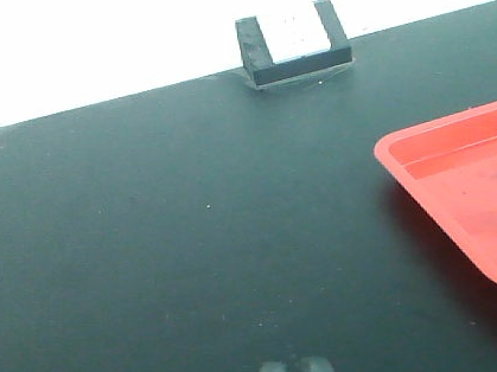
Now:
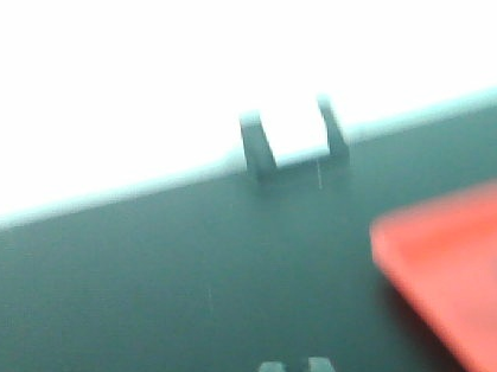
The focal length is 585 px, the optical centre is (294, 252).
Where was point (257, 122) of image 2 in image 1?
[252, 16]
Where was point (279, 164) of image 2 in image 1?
[276, 58]
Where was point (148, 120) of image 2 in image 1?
[136, 10]
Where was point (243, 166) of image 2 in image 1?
[238, 61]
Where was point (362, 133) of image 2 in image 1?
[365, 25]
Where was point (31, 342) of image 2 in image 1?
[26, 247]
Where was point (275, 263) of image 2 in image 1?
[274, 167]
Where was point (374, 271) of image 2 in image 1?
[377, 175]
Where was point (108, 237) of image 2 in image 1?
[99, 139]
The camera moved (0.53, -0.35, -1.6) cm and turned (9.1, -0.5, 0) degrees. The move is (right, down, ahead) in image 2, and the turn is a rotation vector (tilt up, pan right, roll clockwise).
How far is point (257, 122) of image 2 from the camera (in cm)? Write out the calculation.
Match in image 1: (252, 16)
Lens distortion: small
Corrected for the turn = (252, 16) rotated by (-9.1, 0.5, 0) degrees = (259, 118)
Disparity in y = 118 − 122 = -4 px, too small to triangulate
Depth ≈ 89.2 cm
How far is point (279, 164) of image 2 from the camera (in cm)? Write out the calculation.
Match in image 1: (276, 58)
Lens distortion: small
Corrected for the turn = (276, 58) rotated by (-9.1, 0.5, 0) degrees = (282, 157)
Disparity in y = 157 − 164 = -7 px, too small to triangulate
Depth ≈ 86.1 cm
